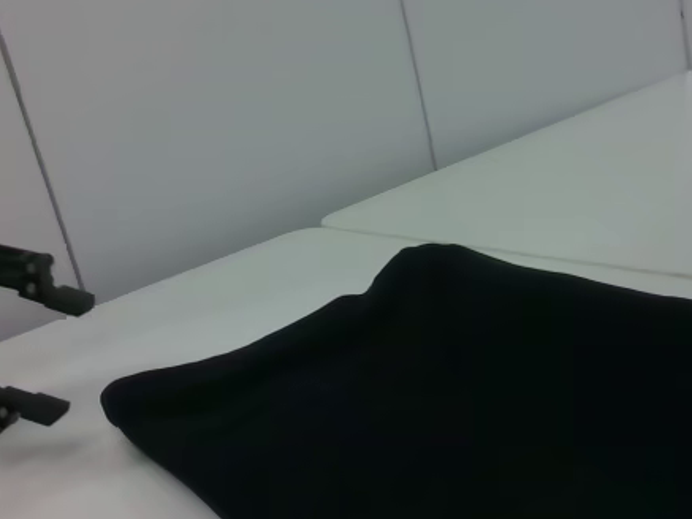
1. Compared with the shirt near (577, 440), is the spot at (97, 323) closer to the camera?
no
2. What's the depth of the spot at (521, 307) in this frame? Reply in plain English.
The spot at (521, 307) is at a depth of 57.7cm.
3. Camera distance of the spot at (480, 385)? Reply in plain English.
Along the camera's viewing axis, the spot at (480, 385) is 49.0cm out.
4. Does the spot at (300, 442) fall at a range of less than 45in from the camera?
yes
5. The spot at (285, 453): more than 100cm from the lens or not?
no
